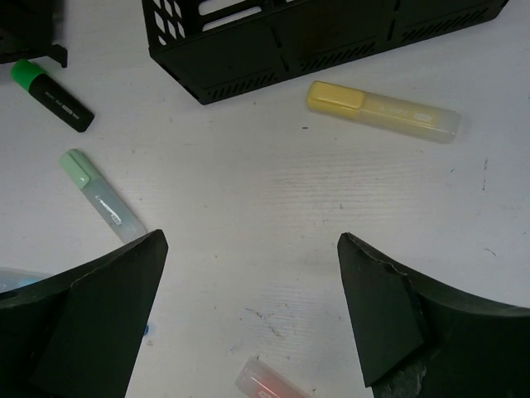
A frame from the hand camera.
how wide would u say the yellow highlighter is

0.024 m

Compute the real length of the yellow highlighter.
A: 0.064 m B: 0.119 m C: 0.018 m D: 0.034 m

B: 0.119 m

